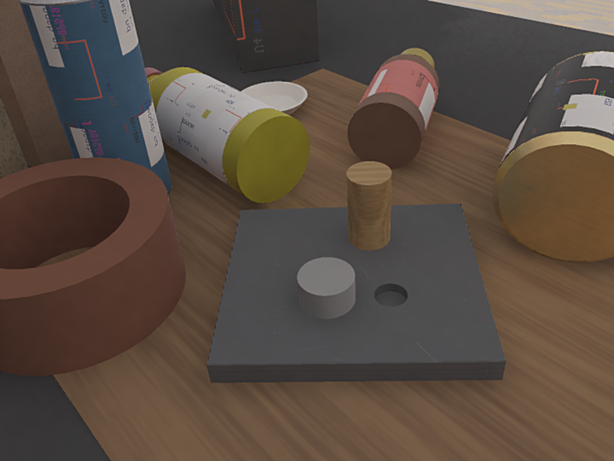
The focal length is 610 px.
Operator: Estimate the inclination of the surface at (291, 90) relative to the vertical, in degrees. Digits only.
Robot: 42
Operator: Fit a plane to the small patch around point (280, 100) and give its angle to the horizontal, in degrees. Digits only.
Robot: 0
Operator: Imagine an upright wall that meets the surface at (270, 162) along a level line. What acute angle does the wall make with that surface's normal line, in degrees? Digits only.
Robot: 90
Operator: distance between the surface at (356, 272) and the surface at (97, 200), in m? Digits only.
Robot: 0.147
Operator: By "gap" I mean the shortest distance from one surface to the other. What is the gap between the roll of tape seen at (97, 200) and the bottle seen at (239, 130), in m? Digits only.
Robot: 0.044
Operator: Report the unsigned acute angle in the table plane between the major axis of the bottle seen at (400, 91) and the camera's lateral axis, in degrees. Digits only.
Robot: 72
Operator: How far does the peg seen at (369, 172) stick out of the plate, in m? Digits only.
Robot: 0.040
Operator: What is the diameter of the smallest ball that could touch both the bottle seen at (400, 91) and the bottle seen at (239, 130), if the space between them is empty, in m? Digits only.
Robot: 0.030
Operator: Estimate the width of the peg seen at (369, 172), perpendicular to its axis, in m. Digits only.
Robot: 0.022
